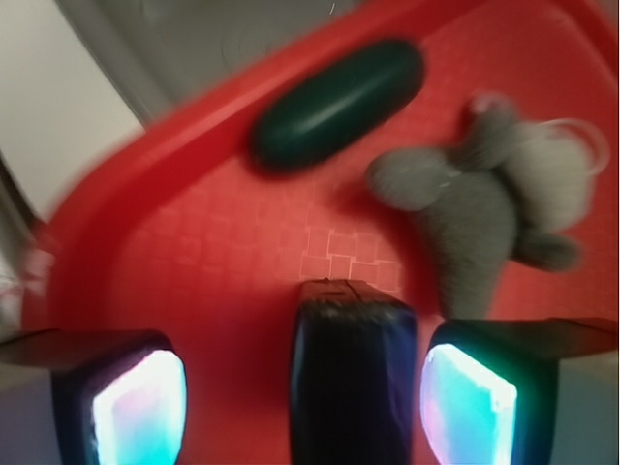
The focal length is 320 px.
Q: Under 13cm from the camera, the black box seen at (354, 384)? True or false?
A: true
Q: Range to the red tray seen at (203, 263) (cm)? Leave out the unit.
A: 10
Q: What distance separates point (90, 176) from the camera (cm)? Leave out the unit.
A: 9
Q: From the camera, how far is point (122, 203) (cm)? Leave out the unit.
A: 9
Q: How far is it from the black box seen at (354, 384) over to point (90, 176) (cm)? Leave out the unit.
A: 9
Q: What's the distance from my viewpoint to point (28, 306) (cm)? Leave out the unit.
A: 8
